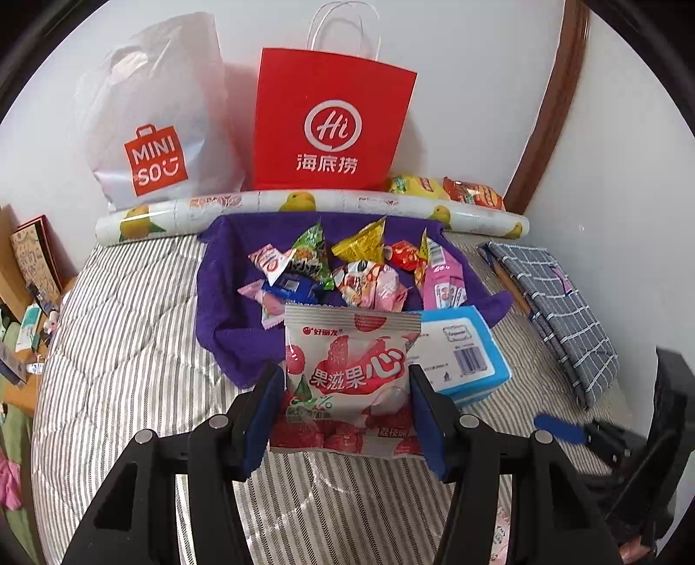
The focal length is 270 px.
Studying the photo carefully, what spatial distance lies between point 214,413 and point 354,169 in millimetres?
388

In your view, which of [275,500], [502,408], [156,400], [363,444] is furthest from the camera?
[502,408]

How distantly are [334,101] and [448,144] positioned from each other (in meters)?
0.34

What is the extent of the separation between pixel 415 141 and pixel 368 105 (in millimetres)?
218

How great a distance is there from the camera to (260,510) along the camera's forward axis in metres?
0.15

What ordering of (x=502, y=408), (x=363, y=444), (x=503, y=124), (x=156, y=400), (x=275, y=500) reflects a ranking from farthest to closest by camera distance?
(x=503, y=124) > (x=502, y=408) > (x=156, y=400) > (x=275, y=500) > (x=363, y=444)

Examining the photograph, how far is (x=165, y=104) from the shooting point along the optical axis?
0.21m

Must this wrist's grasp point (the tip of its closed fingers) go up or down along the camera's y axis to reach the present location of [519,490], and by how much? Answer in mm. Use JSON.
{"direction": "down", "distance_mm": 22}

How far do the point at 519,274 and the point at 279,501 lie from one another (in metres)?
0.44

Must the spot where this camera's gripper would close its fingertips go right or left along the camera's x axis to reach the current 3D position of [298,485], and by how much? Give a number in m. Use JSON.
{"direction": "left", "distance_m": 0.034}

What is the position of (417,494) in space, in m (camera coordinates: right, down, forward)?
(0.063, 0.161, 0.174)

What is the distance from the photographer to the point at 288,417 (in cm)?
10.3

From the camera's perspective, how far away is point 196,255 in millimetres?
321

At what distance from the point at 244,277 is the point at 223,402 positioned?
15.0 cm

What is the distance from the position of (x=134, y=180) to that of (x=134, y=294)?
17.1 centimetres

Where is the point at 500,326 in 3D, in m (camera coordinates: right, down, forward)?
(0.222, 0.034, 0.330)

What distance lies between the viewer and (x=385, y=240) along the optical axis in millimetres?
395

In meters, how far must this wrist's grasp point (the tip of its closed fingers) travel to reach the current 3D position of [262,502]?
0.13

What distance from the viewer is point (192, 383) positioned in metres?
0.21

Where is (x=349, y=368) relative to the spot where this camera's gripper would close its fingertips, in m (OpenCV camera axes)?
(0.003, -0.007, -0.022)

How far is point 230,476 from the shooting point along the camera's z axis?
61 mm

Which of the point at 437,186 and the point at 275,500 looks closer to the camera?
the point at 275,500

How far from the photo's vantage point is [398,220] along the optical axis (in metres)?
0.41

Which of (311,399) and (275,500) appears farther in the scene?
(275,500)

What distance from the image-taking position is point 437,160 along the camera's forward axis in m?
0.53

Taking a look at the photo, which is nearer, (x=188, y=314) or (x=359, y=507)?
(x=359, y=507)

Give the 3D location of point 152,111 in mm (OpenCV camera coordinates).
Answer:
(-239, -239, 204)
